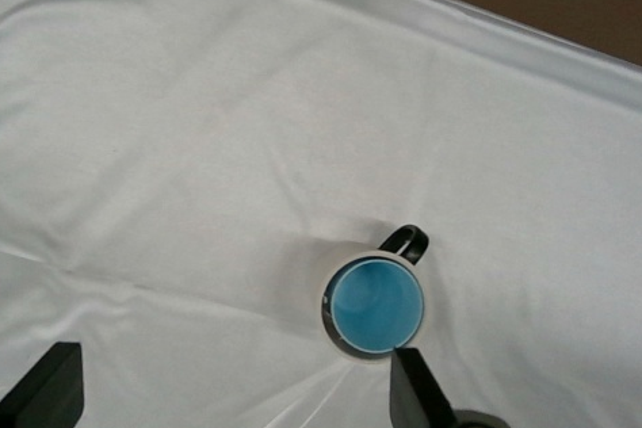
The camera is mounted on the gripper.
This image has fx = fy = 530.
(1) What's the minimum gripper opening that fits around the cup? Roughly is fine. Don't use digits.
Solution: Three inches
